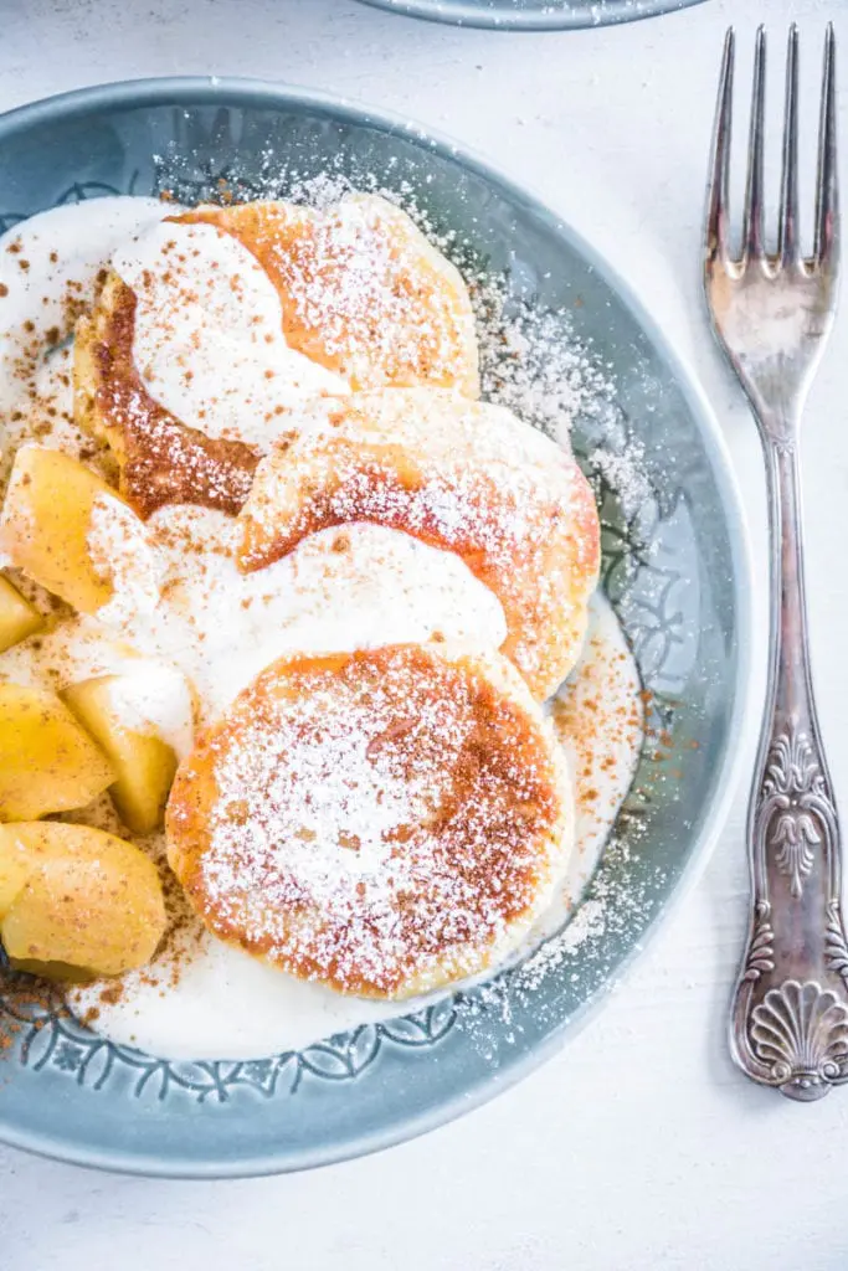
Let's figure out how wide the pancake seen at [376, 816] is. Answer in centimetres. Something like 7.2 centimetres.
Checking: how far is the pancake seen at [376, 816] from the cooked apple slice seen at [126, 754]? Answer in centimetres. That's roughly 4.6 centimetres.
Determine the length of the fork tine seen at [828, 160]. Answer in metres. Probably 0.046 metres.
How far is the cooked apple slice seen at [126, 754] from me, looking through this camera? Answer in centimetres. Somewhere near 30.0 centimetres.
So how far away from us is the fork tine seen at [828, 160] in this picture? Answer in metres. I'd say 0.326 metres.
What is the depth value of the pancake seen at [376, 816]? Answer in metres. The pancake seen at [376, 816] sits about 0.299 metres away.
